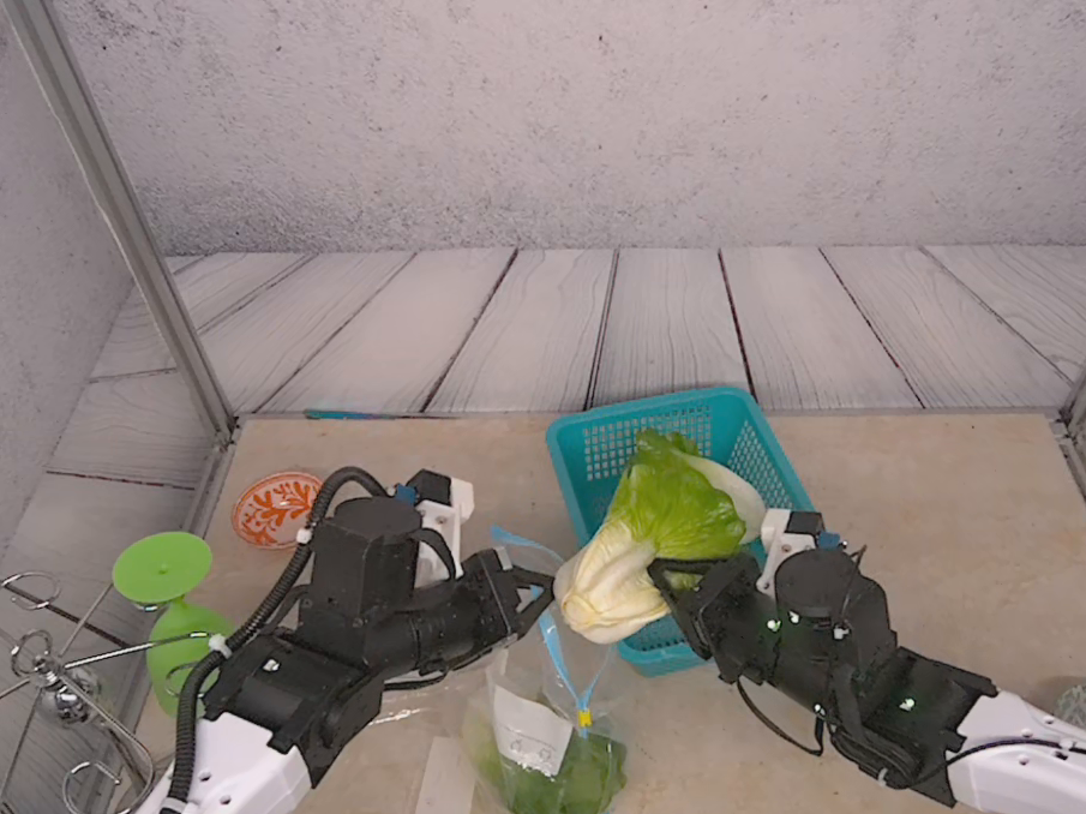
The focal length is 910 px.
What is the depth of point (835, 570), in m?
0.594
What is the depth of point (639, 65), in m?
0.922
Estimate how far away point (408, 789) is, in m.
0.896
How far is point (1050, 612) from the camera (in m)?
1.055
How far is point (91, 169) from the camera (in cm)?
95.9
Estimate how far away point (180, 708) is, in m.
0.513
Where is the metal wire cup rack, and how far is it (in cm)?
(55, 666), 64.6 cm
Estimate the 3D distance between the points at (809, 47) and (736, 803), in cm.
75.6
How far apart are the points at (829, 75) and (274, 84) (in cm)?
57.0
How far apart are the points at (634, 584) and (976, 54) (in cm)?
64.6
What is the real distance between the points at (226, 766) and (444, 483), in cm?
28.0
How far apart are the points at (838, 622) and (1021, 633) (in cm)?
57.4
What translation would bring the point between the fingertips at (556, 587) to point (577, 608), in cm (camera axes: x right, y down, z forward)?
1.9, 1.2, -3.3
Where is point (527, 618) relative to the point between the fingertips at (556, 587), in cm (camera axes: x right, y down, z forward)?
-1.9, 1.7, -5.5
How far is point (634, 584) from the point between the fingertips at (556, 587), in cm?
6.5
